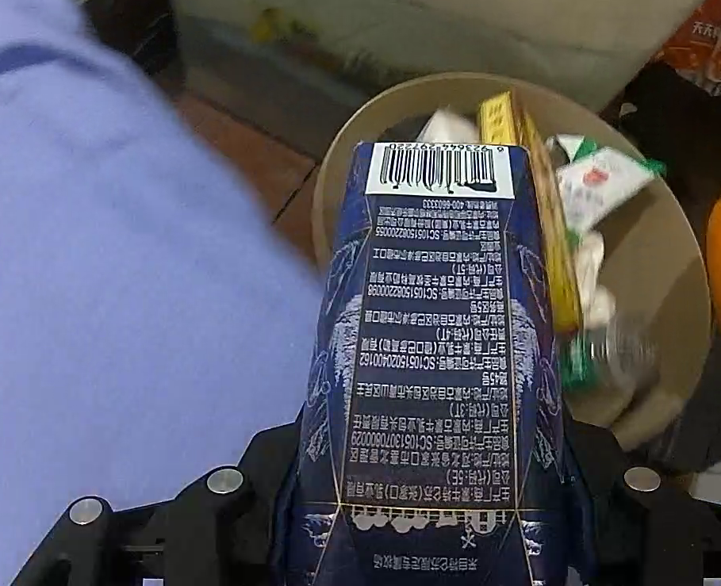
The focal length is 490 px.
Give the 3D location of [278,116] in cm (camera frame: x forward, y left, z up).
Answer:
(43.2, 8.0, 16.2)

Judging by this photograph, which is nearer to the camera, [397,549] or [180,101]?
[397,549]

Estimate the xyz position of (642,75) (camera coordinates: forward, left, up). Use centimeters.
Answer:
(65.3, -45.9, 36.4)

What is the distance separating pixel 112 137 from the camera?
17.3cm

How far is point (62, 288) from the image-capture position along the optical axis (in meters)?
0.147

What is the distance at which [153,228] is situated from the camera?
16.1 cm

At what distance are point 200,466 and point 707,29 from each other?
100.8cm

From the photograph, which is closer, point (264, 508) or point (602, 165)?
point (264, 508)

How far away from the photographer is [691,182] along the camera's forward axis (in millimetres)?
522

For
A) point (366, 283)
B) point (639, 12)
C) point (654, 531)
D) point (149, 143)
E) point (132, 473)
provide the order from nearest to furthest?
point (654, 531) < point (366, 283) < point (132, 473) < point (149, 143) < point (639, 12)

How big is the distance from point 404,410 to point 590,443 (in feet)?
0.125

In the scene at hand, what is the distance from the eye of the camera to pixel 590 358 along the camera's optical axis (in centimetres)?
22.1

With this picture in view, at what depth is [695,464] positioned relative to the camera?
470 millimetres

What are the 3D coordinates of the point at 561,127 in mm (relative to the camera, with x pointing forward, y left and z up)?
(272, -123, 103)

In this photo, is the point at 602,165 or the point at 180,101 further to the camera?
the point at 180,101

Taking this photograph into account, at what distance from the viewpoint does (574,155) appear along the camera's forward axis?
26.2cm

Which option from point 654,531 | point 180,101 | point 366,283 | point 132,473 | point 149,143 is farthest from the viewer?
point 180,101

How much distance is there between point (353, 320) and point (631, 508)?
5.8 centimetres

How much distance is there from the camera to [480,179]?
103 mm

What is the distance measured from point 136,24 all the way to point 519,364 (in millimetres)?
491

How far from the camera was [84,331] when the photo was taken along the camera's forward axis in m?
0.142

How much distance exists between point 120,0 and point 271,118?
195mm

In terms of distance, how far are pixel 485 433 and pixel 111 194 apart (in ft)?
0.513
